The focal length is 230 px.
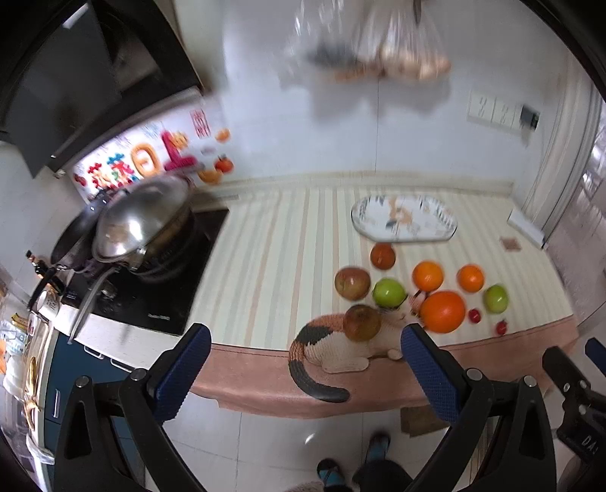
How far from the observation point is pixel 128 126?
0.40 m

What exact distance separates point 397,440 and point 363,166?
3.791 ft

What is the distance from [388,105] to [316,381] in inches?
24.53

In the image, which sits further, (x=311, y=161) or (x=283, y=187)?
(x=283, y=187)

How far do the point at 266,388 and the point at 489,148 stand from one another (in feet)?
2.79

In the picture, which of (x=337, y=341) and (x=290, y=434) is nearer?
(x=337, y=341)

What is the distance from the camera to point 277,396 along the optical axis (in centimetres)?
33.7

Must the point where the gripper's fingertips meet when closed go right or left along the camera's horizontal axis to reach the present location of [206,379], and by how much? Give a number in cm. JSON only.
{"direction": "left", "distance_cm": 18.1}

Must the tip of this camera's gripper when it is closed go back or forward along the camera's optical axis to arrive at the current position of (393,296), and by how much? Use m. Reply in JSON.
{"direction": "forward", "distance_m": 0.261}

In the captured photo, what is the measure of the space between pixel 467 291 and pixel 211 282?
1.845 ft

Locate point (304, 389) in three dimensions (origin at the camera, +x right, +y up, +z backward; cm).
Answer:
(0.0, -21.9, -33.9)

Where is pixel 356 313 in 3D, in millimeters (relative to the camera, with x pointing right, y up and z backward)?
(84, -92, -362)

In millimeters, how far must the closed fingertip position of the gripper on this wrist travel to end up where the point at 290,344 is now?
292

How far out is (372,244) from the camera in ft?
1.70

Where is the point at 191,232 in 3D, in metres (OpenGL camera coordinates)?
(-0.284, 0.061, -0.538)

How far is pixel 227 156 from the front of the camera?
609 millimetres

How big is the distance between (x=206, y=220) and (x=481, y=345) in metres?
0.76

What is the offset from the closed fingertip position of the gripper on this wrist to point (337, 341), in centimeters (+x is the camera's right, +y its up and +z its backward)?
(5.8, -11.4, -25.7)

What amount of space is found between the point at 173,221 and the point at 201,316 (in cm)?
20.8

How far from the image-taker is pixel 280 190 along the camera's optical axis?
685 millimetres

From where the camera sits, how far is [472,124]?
441 millimetres

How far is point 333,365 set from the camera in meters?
0.36

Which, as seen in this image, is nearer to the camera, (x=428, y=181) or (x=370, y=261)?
(x=370, y=261)

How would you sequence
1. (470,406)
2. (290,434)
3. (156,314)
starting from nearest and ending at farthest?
(470,406)
(156,314)
(290,434)

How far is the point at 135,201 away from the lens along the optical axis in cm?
42.0

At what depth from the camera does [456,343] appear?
0.34 metres

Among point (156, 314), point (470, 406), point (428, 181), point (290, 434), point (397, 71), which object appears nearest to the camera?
point (470, 406)
